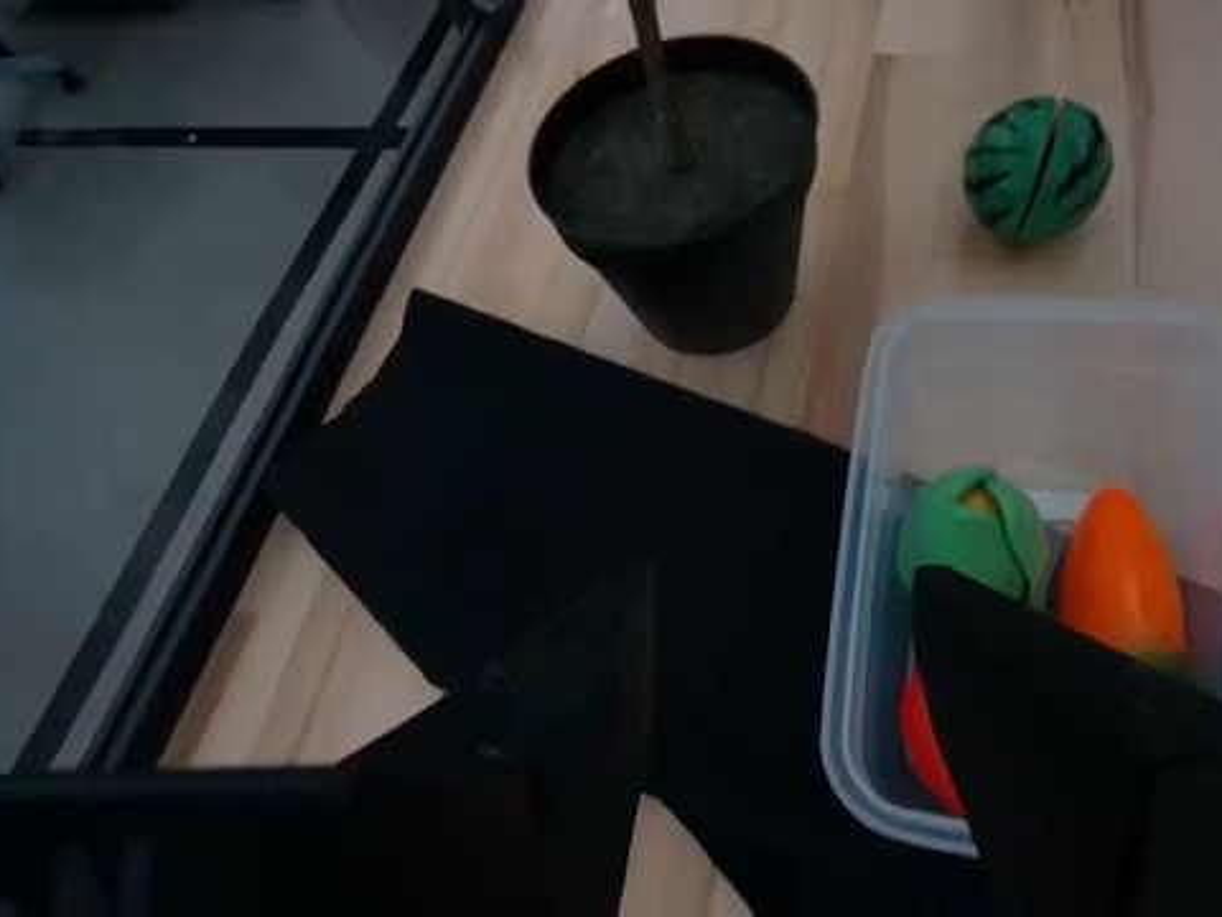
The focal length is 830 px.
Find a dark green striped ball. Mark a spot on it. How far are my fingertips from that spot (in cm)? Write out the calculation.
Where the fingertips would meet: pixel (789, 610), depth: about 11.0 cm
Dark green striped ball: pixel (1039, 164), depth: about 35.9 cm
Ahead = object depth - fingertip depth = 35.9 - 11.0 = 24.9 cm
Right of the fingertips: about 13.3 cm
Down from the fingertips: about -15.1 cm
Straight-line distance = sqrt(ahead^2 + right^2 + down^2) = sqrt(24.9^2 + 13.3^2 + (-15.1)^2) = 32.0 cm
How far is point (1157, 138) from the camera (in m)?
0.421
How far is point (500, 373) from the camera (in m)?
0.416
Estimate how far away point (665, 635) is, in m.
0.336
